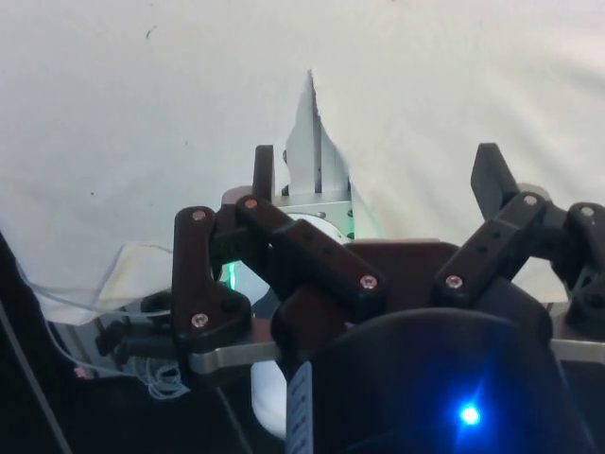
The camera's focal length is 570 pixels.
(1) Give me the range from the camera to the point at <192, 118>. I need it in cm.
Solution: It's 60.5 cm away.
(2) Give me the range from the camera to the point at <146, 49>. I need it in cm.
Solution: It's 54.9 cm away.
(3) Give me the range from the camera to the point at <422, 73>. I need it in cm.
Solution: It's 59.5 cm away.
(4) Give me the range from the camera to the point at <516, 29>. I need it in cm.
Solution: It's 57.1 cm away.
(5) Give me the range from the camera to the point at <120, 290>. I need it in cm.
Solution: It's 76.9 cm away.
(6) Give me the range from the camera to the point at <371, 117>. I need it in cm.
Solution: It's 62.6 cm away.
